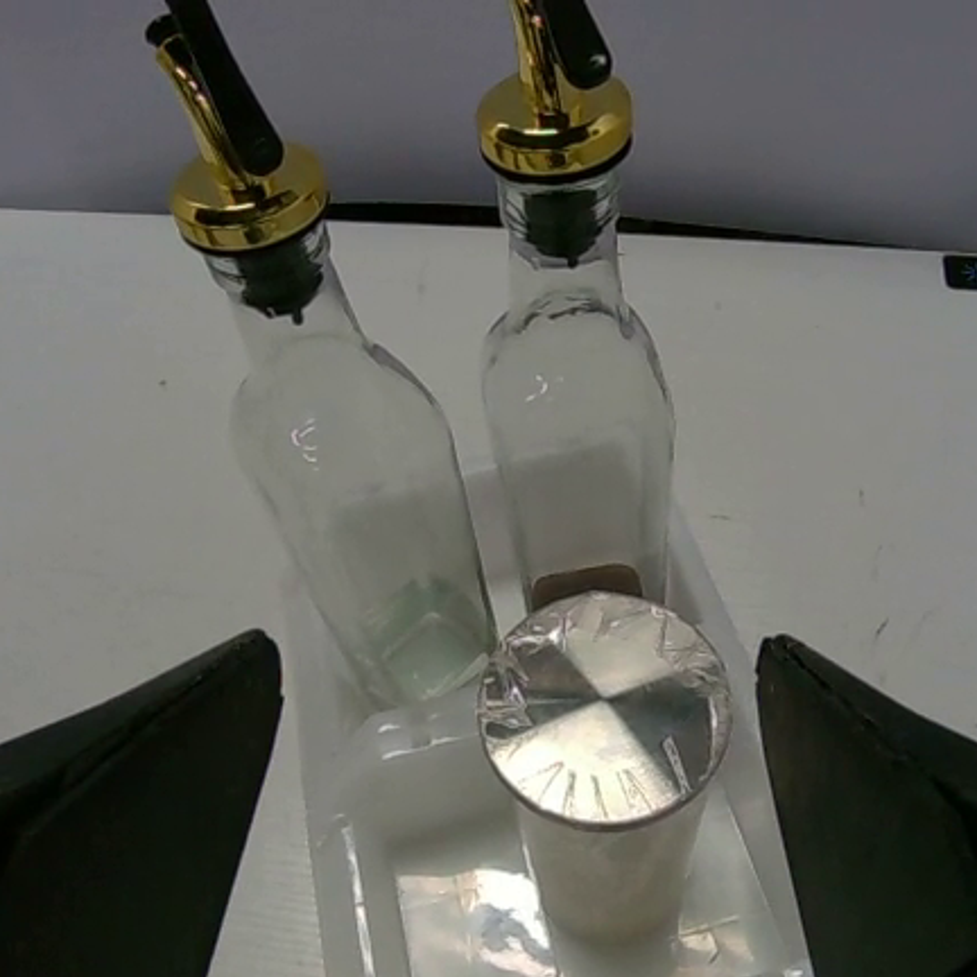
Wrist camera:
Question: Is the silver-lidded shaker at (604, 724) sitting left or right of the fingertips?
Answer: right

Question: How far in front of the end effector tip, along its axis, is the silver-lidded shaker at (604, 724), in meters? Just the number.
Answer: 0.032

